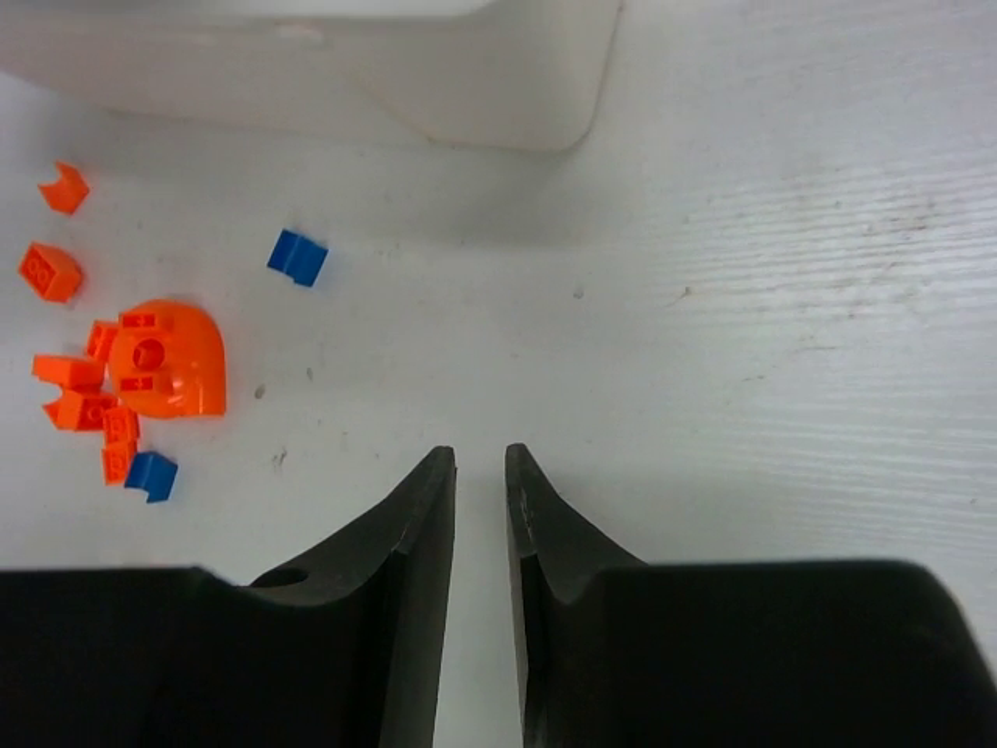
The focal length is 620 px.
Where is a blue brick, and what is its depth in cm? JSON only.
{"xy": [298, 256], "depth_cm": 22.1}
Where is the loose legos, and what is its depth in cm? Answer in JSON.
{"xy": [86, 409], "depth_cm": 25.5}
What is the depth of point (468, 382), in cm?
20.6
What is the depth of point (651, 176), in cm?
18.7
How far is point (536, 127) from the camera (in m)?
0.171
